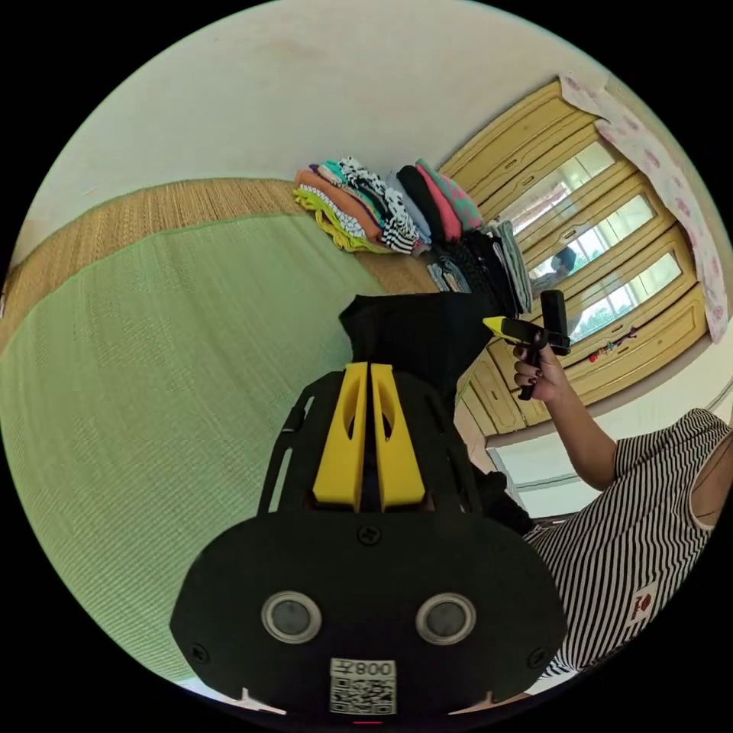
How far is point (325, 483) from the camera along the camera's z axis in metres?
0.07

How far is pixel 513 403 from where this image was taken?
4.414 feet

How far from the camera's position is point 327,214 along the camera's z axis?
0.53m

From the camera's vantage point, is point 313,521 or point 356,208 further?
point 356,208

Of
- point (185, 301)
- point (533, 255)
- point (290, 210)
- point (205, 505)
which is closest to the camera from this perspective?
point (205, 505)

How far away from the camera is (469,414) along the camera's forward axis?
158.2cm

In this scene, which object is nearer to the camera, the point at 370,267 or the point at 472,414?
the point at 370,267

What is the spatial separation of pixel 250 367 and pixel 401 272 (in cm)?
61.9

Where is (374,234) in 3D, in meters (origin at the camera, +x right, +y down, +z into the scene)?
(0.011, -0.383, 0.521)

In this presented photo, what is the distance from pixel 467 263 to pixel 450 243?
134 millimetres

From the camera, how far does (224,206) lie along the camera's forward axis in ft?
1.22

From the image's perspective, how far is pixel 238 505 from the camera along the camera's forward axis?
215mm

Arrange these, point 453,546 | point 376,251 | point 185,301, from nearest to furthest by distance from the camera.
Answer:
point 453,546 → point 185,301 → point 376,251

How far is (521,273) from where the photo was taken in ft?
2.17

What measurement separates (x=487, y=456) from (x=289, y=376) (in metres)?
1.77

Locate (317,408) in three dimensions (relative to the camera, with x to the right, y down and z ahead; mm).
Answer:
(-23, 15, 91)

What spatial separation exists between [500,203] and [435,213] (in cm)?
53.4

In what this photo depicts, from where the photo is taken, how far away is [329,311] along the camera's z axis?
17.45 inches

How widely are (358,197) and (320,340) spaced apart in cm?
46.7

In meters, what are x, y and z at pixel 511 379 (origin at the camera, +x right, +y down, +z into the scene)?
(0.970, 0.039, 1.303)

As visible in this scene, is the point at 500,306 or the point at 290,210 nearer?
the point at 290,210

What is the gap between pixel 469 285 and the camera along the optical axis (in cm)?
77.9

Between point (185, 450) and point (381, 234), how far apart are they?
65.8cm
